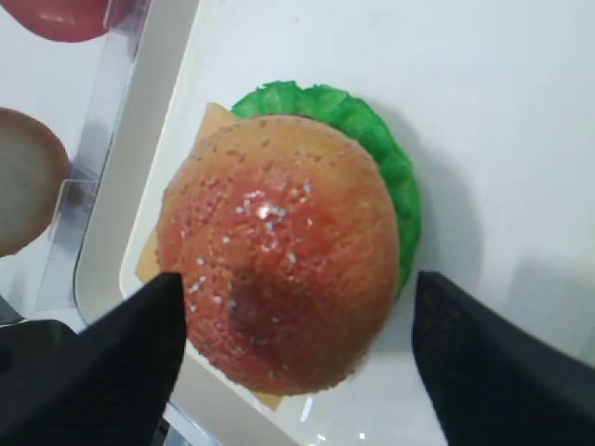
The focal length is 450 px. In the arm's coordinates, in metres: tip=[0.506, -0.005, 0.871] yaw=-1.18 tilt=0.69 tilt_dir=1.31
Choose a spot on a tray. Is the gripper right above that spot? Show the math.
Tray: at (478, 84)
Where the gripper would land: (311, 297)
Error right in the image ≈ 0.029 m
Error up in the image ≈ 0.076 m
Image right, in the arm's axes = (cos(yaw), sin(yaw)) = (cos(-1.18), sin(-1.18)) = (0.381, -0.925)
Image up, in the arm's axes = (-sin(yaw), cos(yaw)) = (0.925, 0.381)
Move = error right * image right + error up * image up = 0.029 * (0.381, -0.925) + 0.076 * (0.925, 0.381) = (0.081, 0.002) m
Target = tip + move = (0.506, -0.005) + (0.081, 0.002) = (0.587, -0.003) m
Length of the move = sqrt(0.081^2 + 0.002^2) = 0.081 m
Lined up (within 0.02 m)? 0.081 >= 0.02, so no
